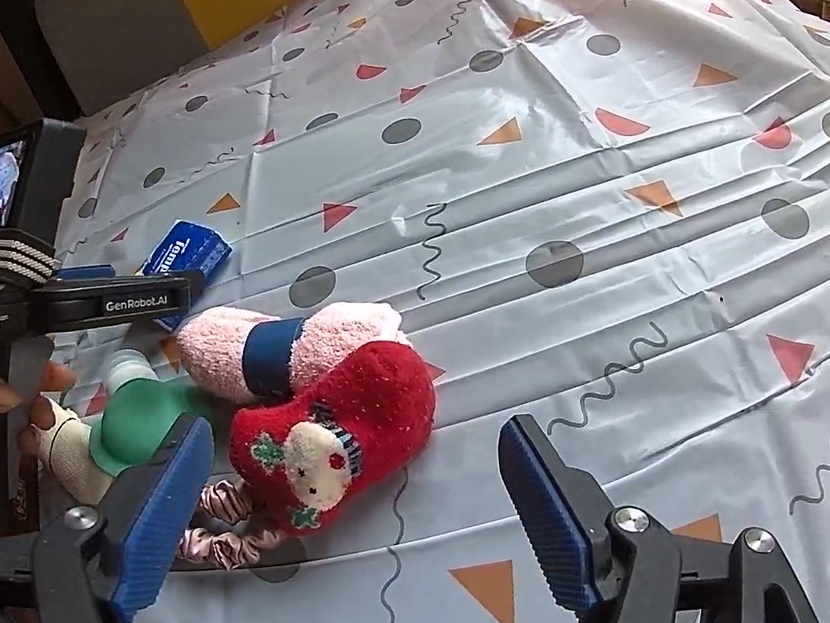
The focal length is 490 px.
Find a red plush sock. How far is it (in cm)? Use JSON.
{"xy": [335, 438], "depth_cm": 18.1}
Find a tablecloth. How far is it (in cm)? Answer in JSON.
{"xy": [594, 214], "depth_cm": 23.6}
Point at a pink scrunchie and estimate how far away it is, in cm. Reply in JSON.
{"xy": [225, 544], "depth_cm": 19.0}
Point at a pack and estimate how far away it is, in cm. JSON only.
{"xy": [187, 251], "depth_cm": 31.8}
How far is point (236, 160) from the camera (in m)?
0.43
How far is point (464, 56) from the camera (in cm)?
37.1
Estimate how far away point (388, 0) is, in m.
0.48
